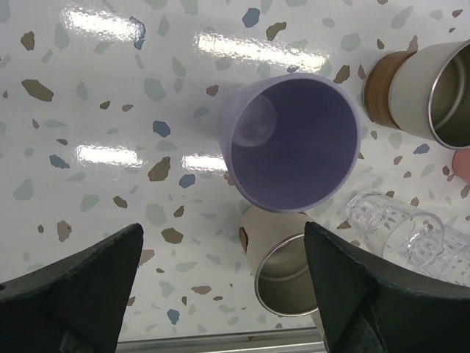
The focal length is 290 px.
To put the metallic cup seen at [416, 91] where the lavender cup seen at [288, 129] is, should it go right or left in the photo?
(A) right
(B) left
(B)
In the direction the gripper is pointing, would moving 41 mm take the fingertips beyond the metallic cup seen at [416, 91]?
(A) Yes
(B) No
(B)
